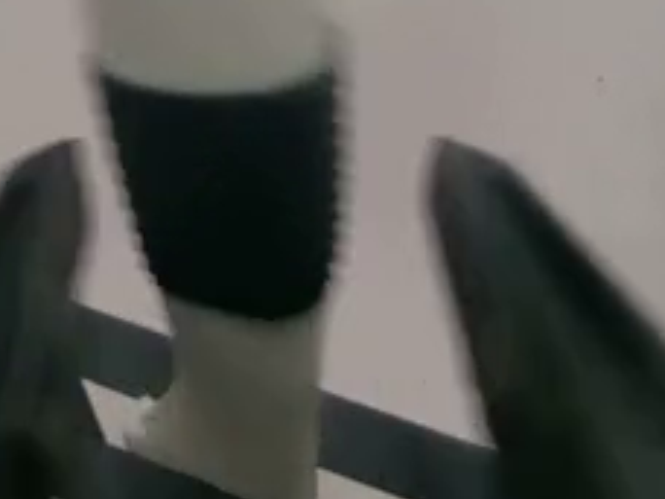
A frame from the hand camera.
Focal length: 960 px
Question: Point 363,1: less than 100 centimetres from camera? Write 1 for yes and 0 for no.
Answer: 1

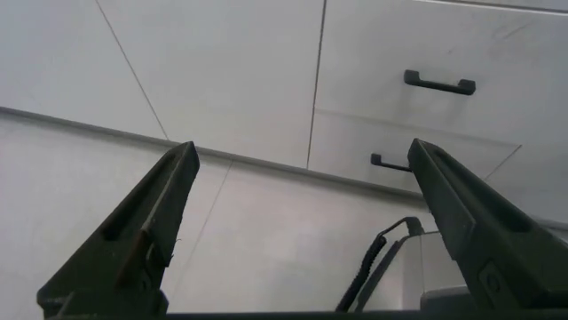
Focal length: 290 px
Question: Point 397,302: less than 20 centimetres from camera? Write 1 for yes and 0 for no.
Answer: 0

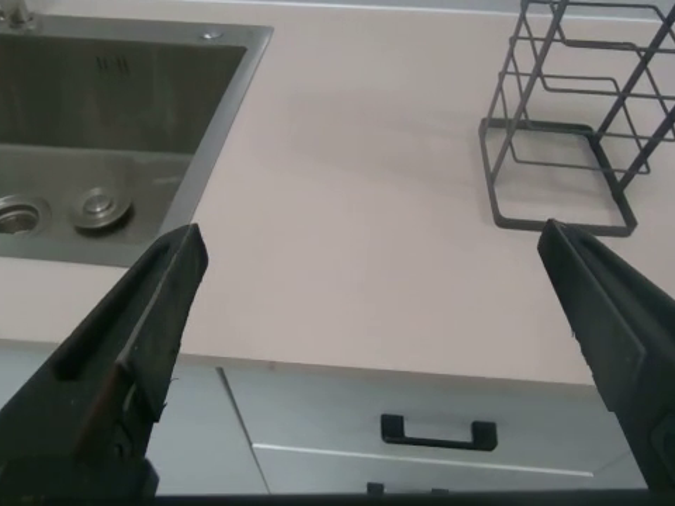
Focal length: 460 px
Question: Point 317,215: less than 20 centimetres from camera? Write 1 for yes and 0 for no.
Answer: 0

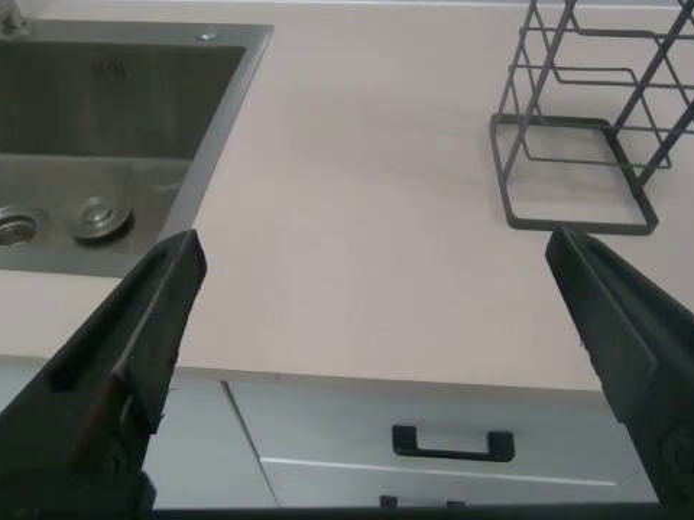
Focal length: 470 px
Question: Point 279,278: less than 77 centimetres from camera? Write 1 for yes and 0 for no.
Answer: 1

